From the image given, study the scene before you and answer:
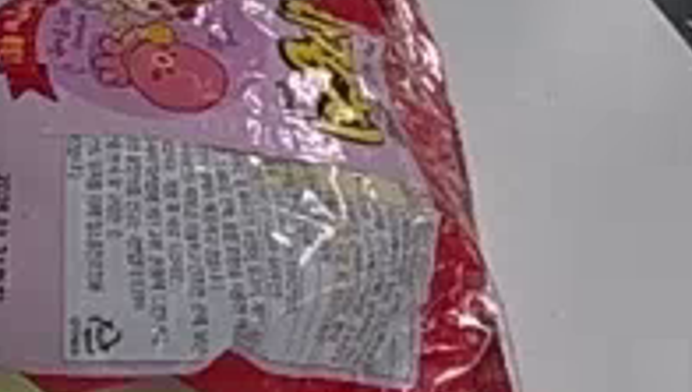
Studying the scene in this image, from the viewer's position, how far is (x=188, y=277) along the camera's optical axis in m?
0.165

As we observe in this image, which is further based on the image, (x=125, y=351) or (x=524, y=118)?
(x=524, y=118)

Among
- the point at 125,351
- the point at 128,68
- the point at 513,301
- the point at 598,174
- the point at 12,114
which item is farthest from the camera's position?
the point at 598,174

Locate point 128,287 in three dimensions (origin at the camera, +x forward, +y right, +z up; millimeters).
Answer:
(158, -46, -20)

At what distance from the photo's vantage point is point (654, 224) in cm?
37.6

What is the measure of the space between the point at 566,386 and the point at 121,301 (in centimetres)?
18.2

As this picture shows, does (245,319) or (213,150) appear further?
(213,150)

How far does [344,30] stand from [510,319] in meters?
0.123

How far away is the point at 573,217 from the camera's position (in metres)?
0.355

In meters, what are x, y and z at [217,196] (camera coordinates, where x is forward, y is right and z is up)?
(0.180, -0.031, 0.000)

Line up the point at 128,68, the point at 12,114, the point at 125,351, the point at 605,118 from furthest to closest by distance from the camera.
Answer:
the point at 605,118, the point at 128,68, the point at 12,114, the point at 125,351

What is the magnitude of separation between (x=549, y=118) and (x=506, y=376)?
211 millimetres

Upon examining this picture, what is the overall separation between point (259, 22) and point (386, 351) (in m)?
0.102

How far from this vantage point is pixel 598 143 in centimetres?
40.5

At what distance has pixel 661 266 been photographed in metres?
0.356

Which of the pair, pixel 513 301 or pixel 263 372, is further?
pixel 513 301

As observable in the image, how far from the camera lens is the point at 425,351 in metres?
0.209

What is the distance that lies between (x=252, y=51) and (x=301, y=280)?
0.074 metres

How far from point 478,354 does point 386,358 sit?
0.028 metres

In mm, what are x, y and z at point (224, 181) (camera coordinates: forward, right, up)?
(183, -30, 3)

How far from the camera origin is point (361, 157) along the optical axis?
214 mm

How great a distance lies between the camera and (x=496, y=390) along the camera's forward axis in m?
0.212

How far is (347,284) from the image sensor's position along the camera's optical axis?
189mm
